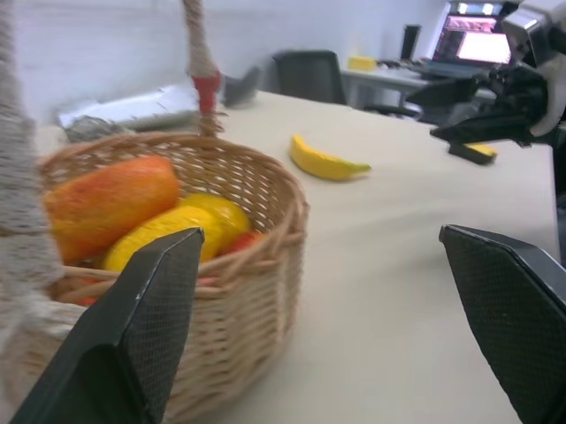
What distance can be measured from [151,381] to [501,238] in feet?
0.263

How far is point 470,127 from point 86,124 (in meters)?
0.505

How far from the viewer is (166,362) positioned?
7.0 centimetres

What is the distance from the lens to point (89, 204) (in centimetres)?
22.6

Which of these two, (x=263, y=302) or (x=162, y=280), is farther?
(x=263, y=302)

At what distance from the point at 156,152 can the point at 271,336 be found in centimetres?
19.0

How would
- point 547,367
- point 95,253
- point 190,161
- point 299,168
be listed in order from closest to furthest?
point 547,367, point 95,253, point 190,161, point 299,168

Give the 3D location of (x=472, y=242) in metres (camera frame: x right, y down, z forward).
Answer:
(0.047, 0.007, 0.086)

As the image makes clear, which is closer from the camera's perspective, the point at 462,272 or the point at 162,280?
the point at 162,280

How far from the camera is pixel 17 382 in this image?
6.07 inches

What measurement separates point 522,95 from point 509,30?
0.053 meters

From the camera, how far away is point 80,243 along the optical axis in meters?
0.223

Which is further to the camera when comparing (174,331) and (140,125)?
(140,125)

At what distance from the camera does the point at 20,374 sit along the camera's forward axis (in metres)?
0.151

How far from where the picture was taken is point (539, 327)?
6.3 centimetres

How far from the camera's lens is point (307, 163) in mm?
477

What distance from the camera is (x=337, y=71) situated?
3.779 feet

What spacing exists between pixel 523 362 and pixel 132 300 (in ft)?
0.246

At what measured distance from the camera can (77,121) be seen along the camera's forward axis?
0.524 meters

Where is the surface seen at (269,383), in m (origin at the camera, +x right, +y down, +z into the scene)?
(-0.009, 0.101, 0.205)

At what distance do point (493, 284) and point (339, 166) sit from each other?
38.6 centimetres

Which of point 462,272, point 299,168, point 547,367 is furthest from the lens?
point 299,168

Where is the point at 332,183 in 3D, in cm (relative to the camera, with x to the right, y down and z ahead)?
(6.2, -3.9, 45.1)
